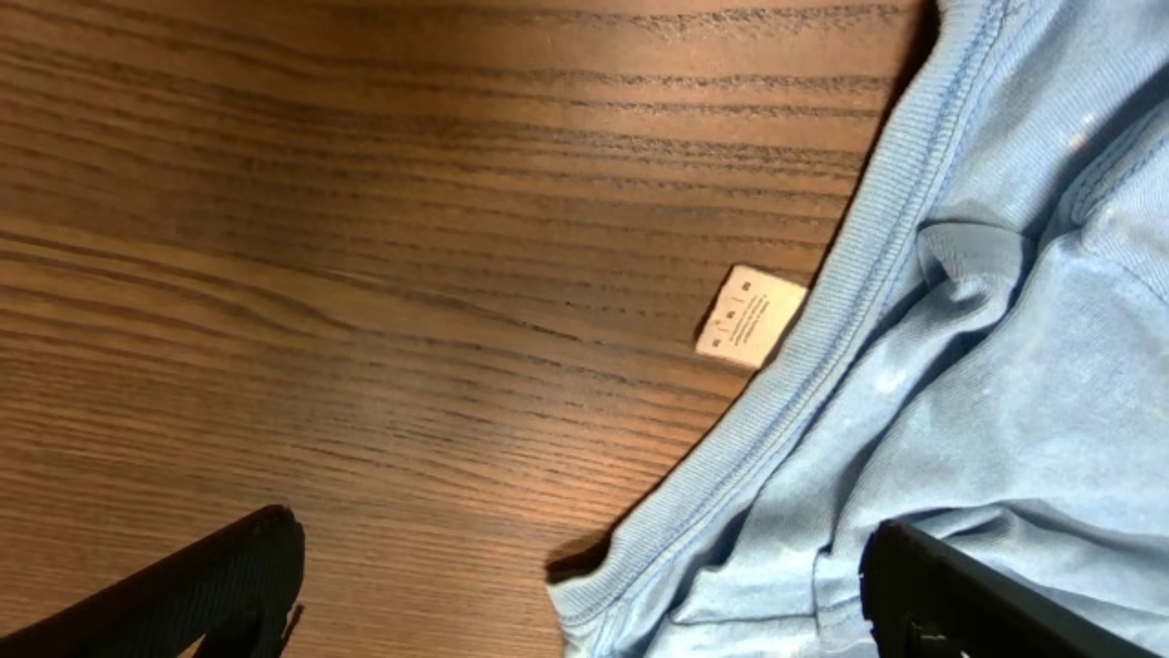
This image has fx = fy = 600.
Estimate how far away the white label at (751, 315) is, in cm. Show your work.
Real size ~ 2.7 cm
Opposite edges: (732, 361), (770, 274)
Size in the image = sqrt((770 - 732)**2 + (361 - 274)**2) = 95 px
Depth = focal length * real size / size in the image = 600 * 2.7 / 95 = 17.1 cm
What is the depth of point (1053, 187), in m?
0.15
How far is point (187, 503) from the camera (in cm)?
18.0
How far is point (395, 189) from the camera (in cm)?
14.2
